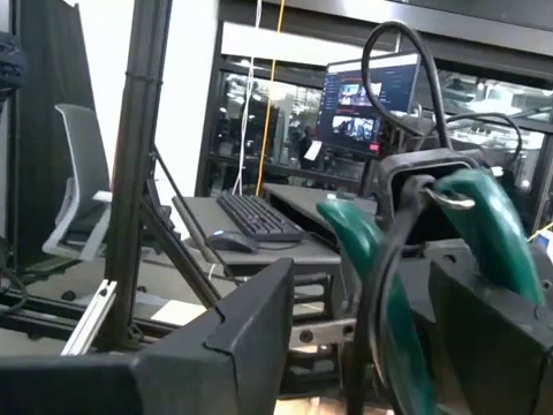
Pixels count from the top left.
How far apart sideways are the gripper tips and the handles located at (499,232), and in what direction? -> Right by 3.0 centimetres.
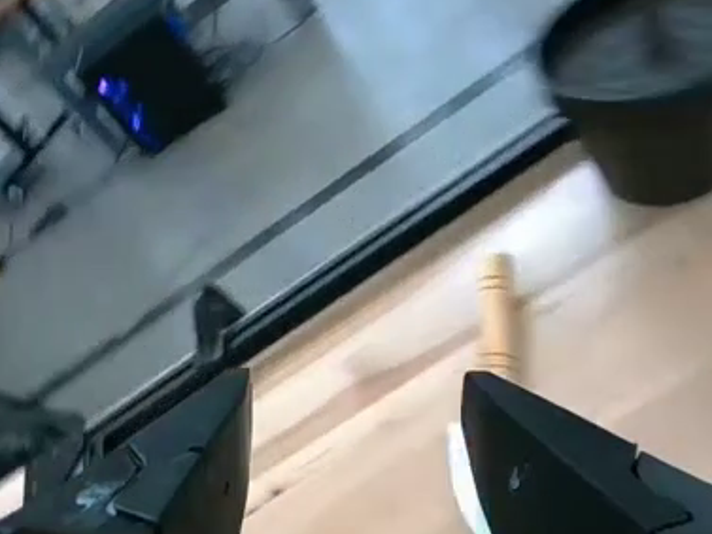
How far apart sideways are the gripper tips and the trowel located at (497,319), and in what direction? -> Right by 11.1 centimetres.
